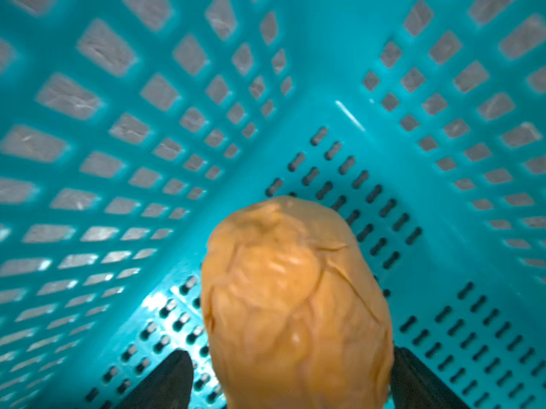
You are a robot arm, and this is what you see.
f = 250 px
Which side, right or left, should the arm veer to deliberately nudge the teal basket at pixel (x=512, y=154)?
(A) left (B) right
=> B
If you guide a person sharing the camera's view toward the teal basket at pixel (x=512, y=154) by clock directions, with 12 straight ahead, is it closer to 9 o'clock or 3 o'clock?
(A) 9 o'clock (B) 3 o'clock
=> B
